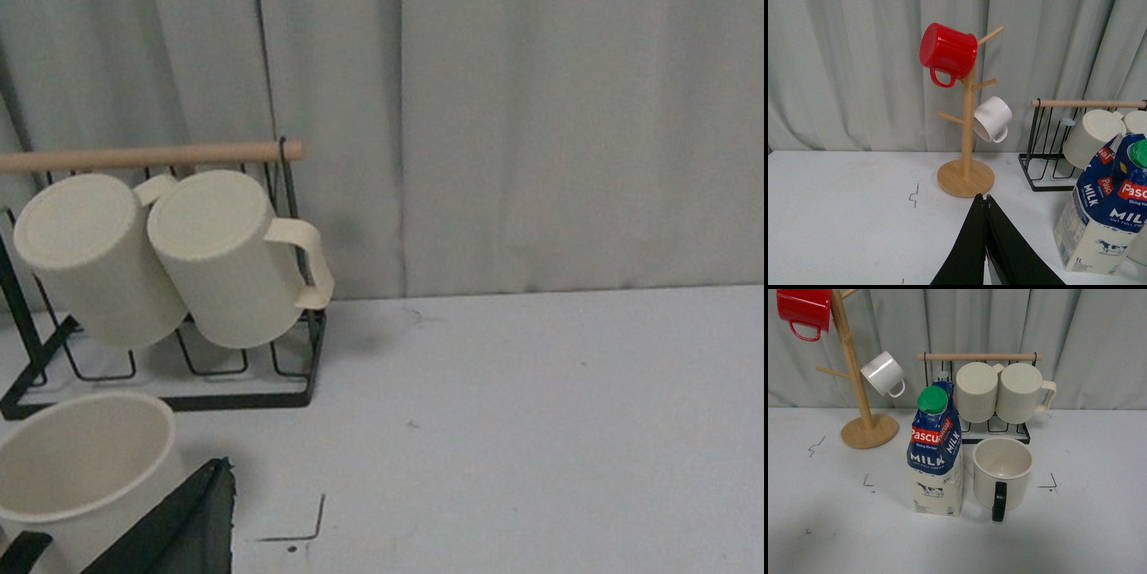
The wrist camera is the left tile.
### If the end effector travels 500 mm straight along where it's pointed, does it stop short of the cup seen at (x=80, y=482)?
nope

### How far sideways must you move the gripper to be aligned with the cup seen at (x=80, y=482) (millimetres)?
215 mm left

